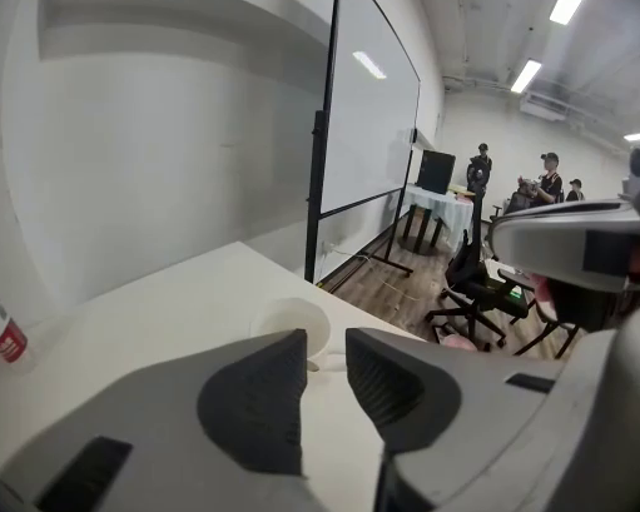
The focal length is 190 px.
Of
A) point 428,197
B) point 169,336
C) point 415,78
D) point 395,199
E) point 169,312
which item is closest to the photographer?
point 169,336

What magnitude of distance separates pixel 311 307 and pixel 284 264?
0.808 meters

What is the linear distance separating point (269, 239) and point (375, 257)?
48.86 inches

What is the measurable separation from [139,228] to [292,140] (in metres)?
0.674

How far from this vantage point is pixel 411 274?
5.773 ft

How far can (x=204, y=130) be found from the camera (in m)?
0.448

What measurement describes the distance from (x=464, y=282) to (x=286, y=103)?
1330mm

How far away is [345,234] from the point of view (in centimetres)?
149.5

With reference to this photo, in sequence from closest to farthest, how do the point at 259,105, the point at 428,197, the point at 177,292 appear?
1. the point at 177,292
2. the point at 259,105
3. the point at 428,197

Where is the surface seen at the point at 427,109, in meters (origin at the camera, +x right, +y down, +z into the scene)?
(1.501, -1.960, 1.950)

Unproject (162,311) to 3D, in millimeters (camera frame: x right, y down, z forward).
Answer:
(-305, 114, 298)

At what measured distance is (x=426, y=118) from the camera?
1.980 meters

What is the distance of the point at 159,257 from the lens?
0.493 metres

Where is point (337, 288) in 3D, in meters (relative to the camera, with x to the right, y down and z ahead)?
(0.140, 0.259, 1.494)

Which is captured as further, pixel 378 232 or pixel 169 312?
pixel 378 232

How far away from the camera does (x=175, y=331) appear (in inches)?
10.78

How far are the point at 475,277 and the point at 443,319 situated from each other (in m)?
0.482

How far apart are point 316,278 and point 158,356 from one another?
1.163m

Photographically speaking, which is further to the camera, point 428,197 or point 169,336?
point 428,197

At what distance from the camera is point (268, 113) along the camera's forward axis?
1.921 ft

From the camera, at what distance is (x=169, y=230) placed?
1.614 feet

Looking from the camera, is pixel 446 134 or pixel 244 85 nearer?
pixel 244 85

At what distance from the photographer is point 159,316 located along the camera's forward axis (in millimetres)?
287
